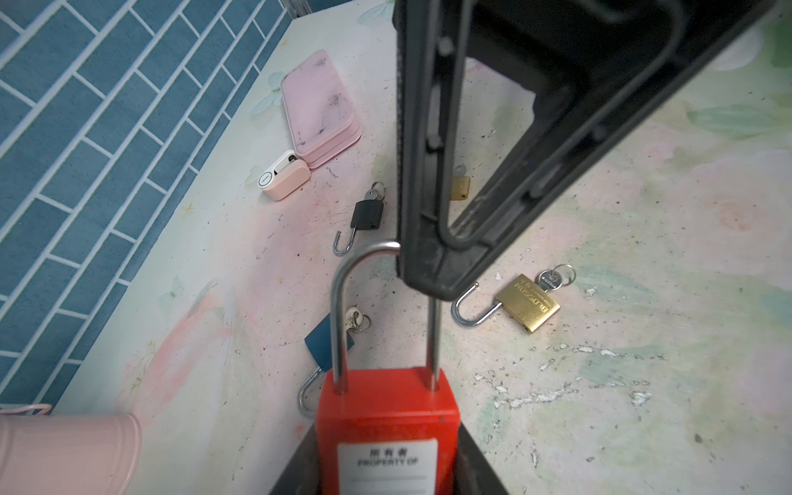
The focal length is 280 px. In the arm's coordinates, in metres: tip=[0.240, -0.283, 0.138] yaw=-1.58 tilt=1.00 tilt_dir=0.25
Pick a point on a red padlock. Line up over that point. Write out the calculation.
Red padlock: pixel (389, 413)
Going straight down, the gripper lands at: (382, 431)
Gap right in the image ≈ 0.011 m
Gap up in the image ≈ 0.004 m
Image right, in the arm's axes = (cos(yaw), sin(yaw)) = (cos(-1.58), sin(-1.58)) = (-0.009, -1.000)
Image up, in the arm's axes = (-sin(yaw), cos(yaw)) = (1.000, -0.009)
Move = gap right · image right + gap up · image up = 0.011 · (-0.009, -1.000) + 0.004 · (1.000, -0.009) = (0.004, -0.011) m
Goal = tip + move = (0.240, -0.283) + (0.004, -0.011) = (0.244, -0.294) m
Length of the move = √(0.004² + (-0.011)²) = 0.012 m
Lined up already (within 0.02 m)? 0.012 < 0.02, so yes
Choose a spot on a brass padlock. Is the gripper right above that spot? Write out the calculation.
Brass padlock: pixel (524, 298)
Going straight down, the gripper lands at: (382, 431)
Gap right in the image ≈ 0.067 m
Gap up in the image ≈ 0.080 m
Image right, in the arm's axes = (cos(yaw), sin(yaw)) = (cos(-1.58), sin(-1.58)) = (-0.009, -1.000)
Image up, in the arm's axes = (-sin(yaw), cos(yaw)) = (1.000, -0.009)
Move = gap right · image right + gap up · image up = 0.067 · (-0.009, -1.000) + 0.080 · (1.000, -0.009) = (0.079, -0.068) m
Goal = tip + move = (0.240, -0.283) + (0.079, -0.068) = (0.319, -0.351) m
Length of the move = √(0.079² + (-0.068)²) = 0.104 m
Lined up (within 0.02 m)? 0.104 ≥ 0.02, so no
